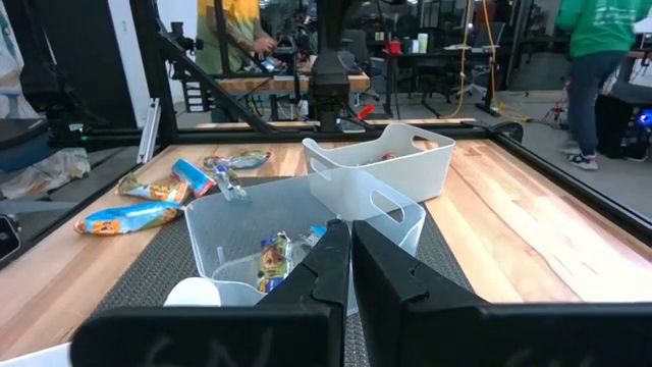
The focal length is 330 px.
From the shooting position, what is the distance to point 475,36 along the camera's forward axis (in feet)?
10.616

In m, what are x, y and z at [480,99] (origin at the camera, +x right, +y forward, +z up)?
(1.772, 3.789, 0.958)

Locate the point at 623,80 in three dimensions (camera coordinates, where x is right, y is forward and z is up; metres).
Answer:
(2.625, 2.898, 0.906)

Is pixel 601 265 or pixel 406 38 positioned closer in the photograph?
pixel 601 265

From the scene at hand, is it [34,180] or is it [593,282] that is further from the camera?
[34,180]

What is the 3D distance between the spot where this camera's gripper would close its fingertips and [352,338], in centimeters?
19.9

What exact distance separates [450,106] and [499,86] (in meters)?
0.619

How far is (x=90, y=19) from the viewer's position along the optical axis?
2539mm

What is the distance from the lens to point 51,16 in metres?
2.526

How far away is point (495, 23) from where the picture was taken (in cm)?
328.2

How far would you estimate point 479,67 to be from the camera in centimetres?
338.4

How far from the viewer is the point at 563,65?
11.719 ft

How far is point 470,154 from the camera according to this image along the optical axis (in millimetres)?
671

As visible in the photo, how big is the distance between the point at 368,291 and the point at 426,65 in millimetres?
3424

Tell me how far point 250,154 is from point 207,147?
0.128 metres

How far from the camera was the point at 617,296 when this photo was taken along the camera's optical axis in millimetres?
308

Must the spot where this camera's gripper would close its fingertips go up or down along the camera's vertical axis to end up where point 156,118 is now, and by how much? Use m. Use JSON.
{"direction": "up", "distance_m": 0.158}

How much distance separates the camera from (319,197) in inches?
15.40

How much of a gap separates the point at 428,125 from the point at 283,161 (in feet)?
1.298

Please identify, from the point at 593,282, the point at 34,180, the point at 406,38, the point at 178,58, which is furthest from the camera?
the point at 406,38

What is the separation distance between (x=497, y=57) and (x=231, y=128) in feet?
11.736

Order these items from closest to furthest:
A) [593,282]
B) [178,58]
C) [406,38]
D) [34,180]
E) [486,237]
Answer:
[593,282]
[486,237]
[178,58]
[34,180]
[406,38]

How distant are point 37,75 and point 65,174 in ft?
7.212

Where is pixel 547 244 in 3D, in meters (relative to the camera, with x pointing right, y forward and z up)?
(0.261, 0.387, -0.071)

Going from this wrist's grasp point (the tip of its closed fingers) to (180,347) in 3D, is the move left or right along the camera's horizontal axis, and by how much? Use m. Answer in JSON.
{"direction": "left", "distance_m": 0.026}

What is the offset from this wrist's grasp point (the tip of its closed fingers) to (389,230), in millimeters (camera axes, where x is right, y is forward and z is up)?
(56, 234, -30)
